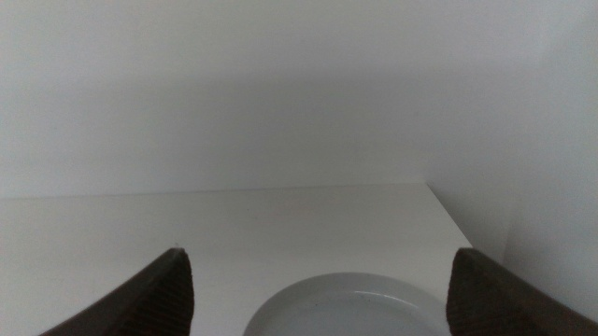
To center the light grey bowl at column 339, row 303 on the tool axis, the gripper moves 3.3cm to the right and 18.4cm down.
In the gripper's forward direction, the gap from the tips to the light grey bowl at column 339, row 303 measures 23.1cm.
